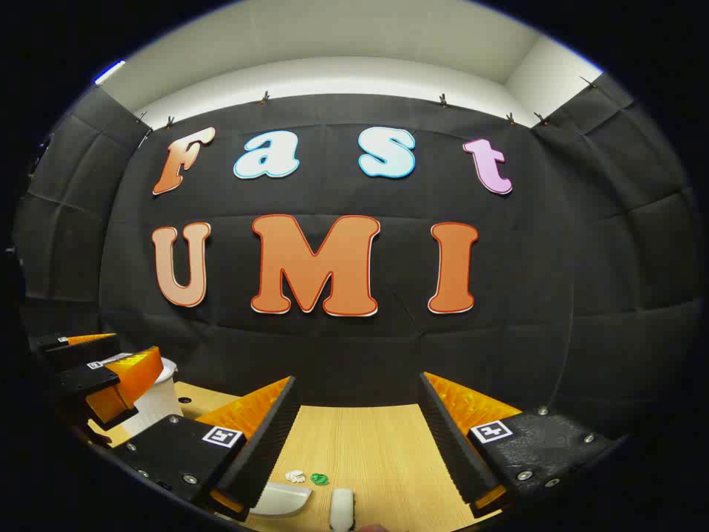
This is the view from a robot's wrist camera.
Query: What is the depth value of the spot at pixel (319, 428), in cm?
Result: Approx. 48.8 cm
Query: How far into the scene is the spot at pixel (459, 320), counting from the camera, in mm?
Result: Approx. 619 mm
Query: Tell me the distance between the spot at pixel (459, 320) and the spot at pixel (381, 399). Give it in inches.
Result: Approx. 14.0 in
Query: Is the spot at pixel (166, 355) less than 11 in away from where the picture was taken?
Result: No
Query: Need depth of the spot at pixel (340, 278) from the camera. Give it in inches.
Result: Approx. 24.1 in
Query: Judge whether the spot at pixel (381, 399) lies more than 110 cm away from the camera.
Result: No
